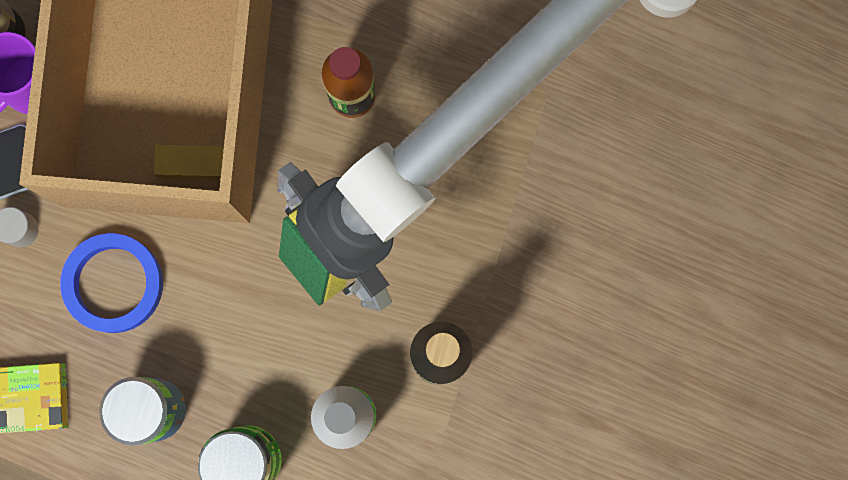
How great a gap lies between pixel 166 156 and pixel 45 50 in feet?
0.610

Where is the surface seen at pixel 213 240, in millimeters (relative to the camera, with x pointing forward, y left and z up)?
(1545, 224, -1)

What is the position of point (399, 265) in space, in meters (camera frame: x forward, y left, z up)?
(1.543, 0.026, -0.027)

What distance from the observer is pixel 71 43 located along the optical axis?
1.485 metres

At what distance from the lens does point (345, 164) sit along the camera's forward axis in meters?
1.554

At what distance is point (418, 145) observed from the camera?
1.101m

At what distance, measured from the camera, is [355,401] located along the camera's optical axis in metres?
1.412

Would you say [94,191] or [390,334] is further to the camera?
[390,334]

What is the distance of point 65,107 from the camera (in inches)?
58.39

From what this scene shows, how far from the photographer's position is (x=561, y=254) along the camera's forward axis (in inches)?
60.82

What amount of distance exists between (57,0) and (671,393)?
74.3cm

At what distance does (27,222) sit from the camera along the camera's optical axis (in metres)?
1.501

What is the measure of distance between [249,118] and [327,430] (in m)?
0.325

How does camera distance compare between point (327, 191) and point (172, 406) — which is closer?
point (327, 191)

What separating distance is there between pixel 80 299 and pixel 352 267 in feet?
1.398

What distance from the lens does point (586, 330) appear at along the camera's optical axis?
60.49 inches

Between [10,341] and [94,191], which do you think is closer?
[94,191]

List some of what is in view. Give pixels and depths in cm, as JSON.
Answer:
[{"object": "can", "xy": [142, 410], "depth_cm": 140.5}, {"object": "bottle", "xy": [343, 417], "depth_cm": 138.3}]
